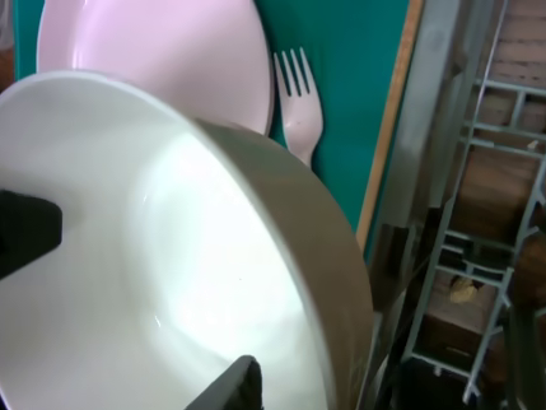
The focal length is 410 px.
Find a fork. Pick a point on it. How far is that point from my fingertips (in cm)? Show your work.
Where the fingertips would meet: pixel (325, 379), depth ≈ 9.5 cm
Fork: pixel (301, 108), depth ≈ 22.8 cm
Forward = object depth - fingertip depth = 22.8 - 9.5 = 13.3 cm
Right of the fingertips ≈ -1.4 cm
Down from the fingertips ≈ -10.0 cm
Total distance = sqrt(forward^2 + right^2 + down^2) = sqrt(13.3^2 + (-1.4)^2 + (-10.0)^2) = 16.7 cm
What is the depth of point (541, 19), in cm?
18.4
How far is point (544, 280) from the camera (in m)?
0.21
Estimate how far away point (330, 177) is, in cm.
23.7
